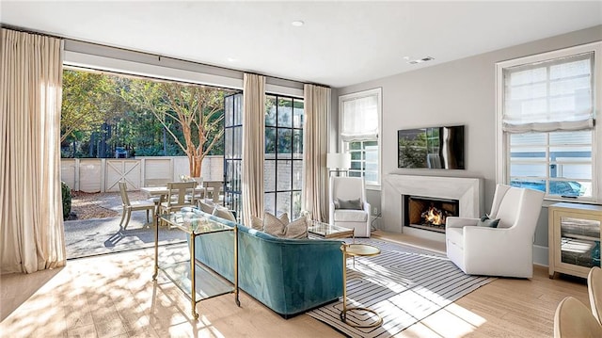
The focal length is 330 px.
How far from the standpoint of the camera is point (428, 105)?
5500 millimetres

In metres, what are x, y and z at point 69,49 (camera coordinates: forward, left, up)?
(4.18, 2.93, 1.51)

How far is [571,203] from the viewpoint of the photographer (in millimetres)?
3869

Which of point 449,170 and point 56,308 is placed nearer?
point 56,308

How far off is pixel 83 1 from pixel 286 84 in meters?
3.62

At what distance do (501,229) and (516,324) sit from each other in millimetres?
1331

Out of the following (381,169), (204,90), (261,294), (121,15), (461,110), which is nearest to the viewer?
(261,294)

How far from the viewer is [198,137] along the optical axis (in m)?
10.4

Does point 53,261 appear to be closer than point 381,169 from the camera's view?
Yes

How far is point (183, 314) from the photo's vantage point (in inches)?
111

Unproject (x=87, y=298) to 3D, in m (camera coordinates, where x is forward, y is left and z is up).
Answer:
(3.13, 2.01, -1.23)

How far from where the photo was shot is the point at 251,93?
5.73 meters

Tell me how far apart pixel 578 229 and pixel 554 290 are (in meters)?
0.73

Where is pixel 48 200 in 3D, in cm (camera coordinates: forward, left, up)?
(400, 305, -37)

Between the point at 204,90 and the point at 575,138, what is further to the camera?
the point at 204,90

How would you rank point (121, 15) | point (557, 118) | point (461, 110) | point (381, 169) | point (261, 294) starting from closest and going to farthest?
1. point (261, 294)
2. point (121, 15)
3. point (557, 118)
4. point (461, 110)
5. point (381, 169)

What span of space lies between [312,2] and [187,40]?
1851mm

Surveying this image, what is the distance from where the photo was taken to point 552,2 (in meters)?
3.24

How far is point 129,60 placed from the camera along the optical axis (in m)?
4.59

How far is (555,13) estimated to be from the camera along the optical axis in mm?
3492

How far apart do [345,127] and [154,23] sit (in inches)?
166

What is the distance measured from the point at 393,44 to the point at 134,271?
169 inches

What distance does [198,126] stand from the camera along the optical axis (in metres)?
9.76
